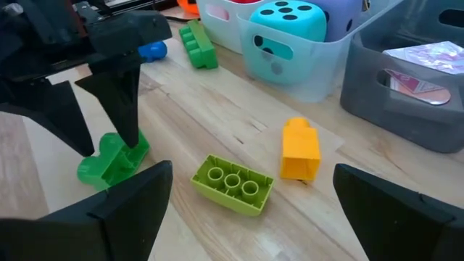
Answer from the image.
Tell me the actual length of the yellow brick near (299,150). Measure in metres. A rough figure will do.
I'd say 0.06 metres.
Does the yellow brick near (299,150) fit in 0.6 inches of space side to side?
no
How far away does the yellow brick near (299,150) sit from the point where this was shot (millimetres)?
The camera is 203 millimetres from the yellow brick near (299,150).
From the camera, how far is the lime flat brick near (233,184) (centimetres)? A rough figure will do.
Close to 20 centimetres.
